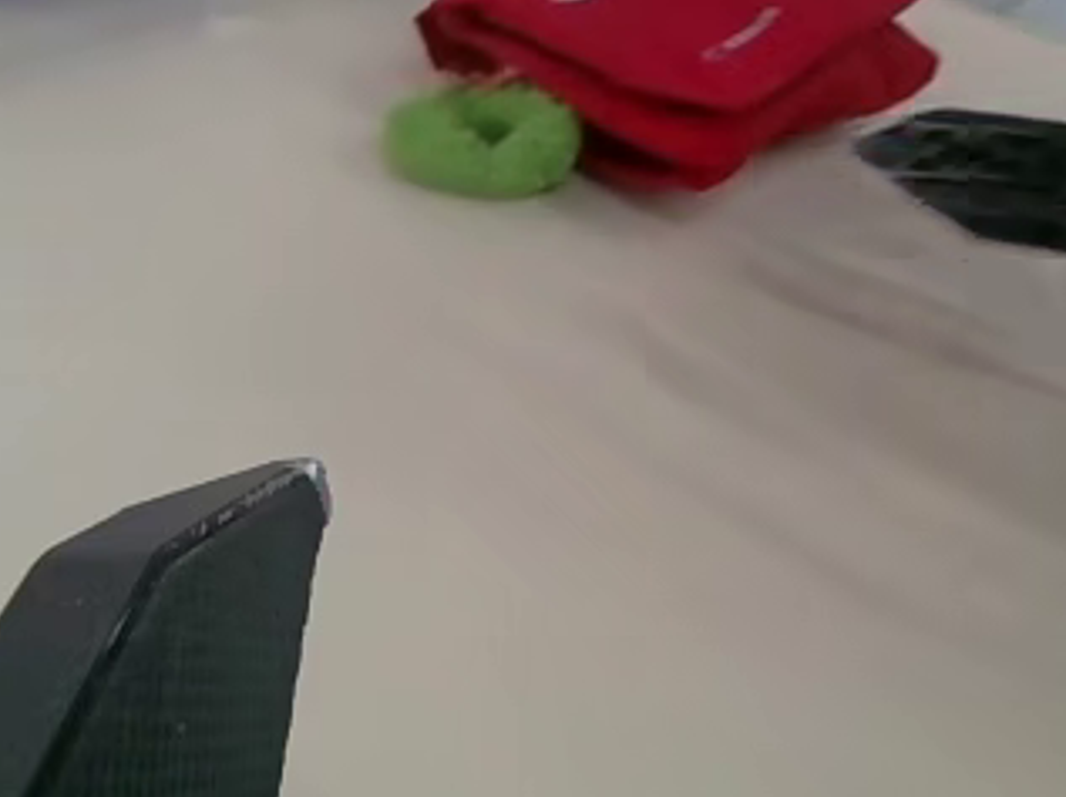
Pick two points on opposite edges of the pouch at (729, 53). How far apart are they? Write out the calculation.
Real size: about 21.4 cm
Opposite edges: (428, 53), (933, 53)
Size in pixels = 933 - 428 = 505 px
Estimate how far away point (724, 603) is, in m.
0.31
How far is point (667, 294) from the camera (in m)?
0.43
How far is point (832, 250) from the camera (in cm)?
47.8
